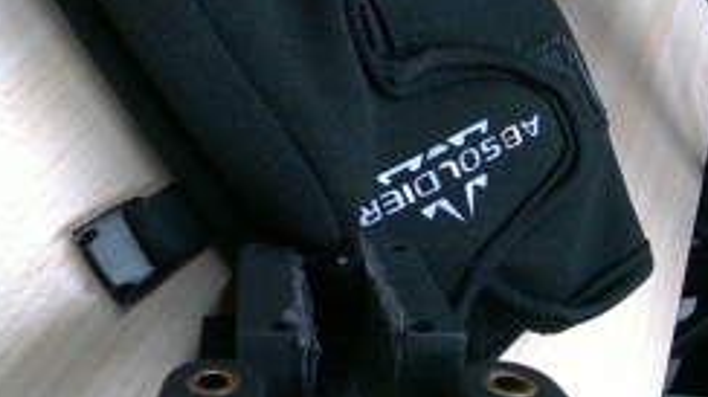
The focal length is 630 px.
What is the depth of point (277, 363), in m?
0.076
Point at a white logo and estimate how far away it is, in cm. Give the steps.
Pixel: (436, 172)
Opposite edges: (437, 146), (473, 216)
Apparent span = √((473 − 437)² + (216 − 146)²) = 79 px
Physical span ≈ 1.3 cm
Distance from the camera = focal length × physical span ÷ apparent span = 630 × 1.3 ÷ 79 = 10.4 cm
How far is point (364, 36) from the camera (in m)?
0.100
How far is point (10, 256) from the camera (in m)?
0.095
